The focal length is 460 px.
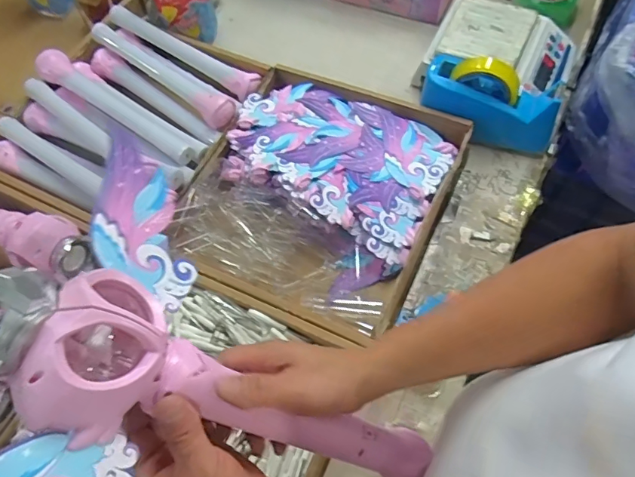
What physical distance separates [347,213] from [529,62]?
410mm

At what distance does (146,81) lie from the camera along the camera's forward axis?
0.799m

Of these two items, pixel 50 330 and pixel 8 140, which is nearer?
pixel 50 330

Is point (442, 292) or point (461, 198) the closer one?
point (442, 292)

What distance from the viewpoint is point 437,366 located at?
1.145ft

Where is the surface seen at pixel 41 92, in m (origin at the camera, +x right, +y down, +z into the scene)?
(-0.444, -0.235, 0.747)

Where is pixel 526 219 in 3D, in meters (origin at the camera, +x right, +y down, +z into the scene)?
(0.301, -0.028, 0.669)

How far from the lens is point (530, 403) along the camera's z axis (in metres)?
0.286

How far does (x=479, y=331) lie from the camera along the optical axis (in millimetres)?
345

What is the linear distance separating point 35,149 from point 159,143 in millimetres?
193

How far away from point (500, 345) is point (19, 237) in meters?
0.581

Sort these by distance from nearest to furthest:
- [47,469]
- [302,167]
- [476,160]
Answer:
[47,469], [302,167], [476,160]

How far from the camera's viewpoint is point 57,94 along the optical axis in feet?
2.487

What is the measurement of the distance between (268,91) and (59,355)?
0.623m

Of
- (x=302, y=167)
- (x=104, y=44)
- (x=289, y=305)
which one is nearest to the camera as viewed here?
(x=289, y=305)

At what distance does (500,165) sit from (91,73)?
704 mm

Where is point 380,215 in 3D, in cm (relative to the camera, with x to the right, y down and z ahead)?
(8.7, -3.2, 63.8)

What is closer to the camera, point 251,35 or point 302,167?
point 302,167

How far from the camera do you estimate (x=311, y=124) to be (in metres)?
0.704

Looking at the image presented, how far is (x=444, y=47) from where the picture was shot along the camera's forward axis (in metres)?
0.742

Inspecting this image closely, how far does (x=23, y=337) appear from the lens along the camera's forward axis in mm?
262

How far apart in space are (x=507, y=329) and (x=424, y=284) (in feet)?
0.980

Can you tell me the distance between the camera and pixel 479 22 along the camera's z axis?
29.98 inches
